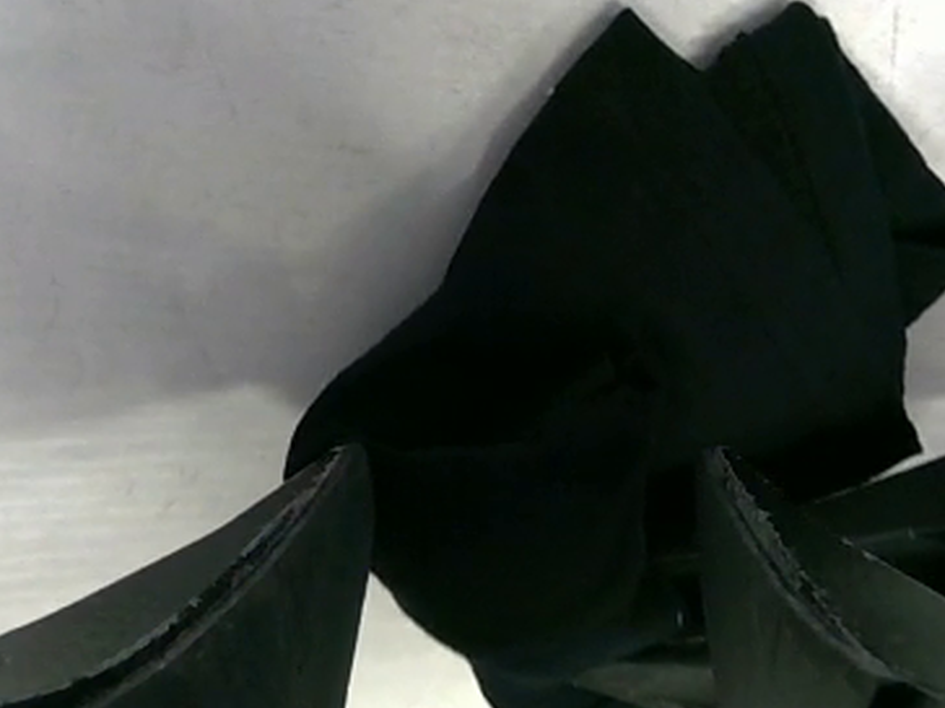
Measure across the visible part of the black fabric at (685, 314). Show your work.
Physical span ≈ 11.9 cm
Edges: (400, 600), (886, 114)
Span in the image = √((886 − 400)² + (600 − 114)²) = 687 px
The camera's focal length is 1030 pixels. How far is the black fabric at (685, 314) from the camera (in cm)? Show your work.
Depth = focal length × physical span / span in the image = 1030 × 11.9 / 687 = 17.8 cm
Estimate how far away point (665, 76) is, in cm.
15.4
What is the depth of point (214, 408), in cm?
16.1
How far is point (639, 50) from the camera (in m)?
0.15
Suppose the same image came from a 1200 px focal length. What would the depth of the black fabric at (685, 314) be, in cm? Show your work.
Depth = focal length × physical span / span in the image = 1200 × 11.9 / 687 = 20.8 cm
